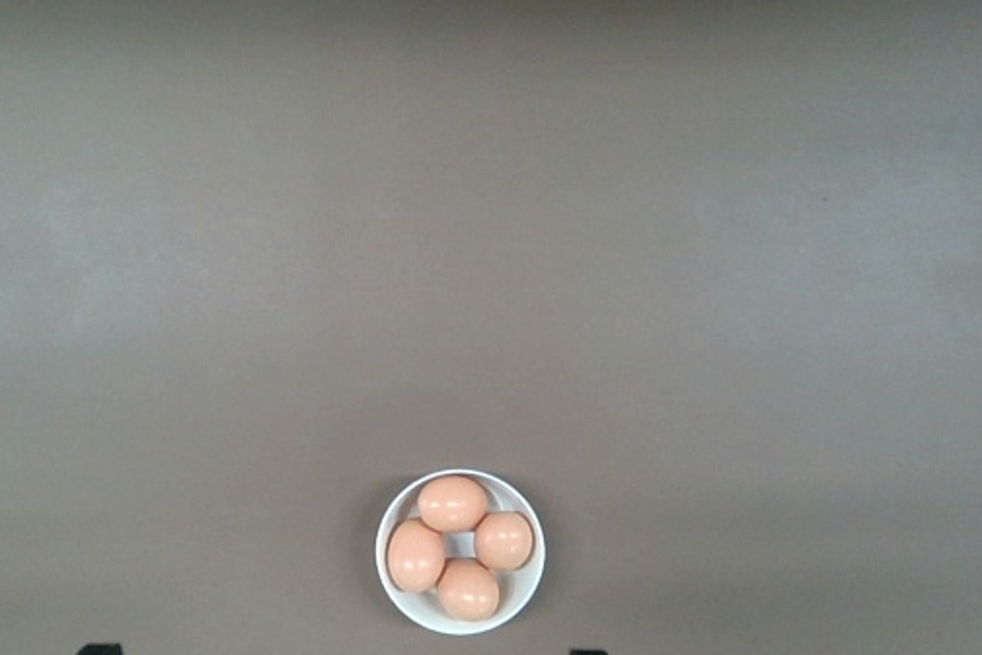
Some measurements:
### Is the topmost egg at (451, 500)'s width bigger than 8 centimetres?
No.

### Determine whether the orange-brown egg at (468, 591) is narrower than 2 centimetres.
No.

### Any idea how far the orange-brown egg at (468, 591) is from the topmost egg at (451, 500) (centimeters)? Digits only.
6.5

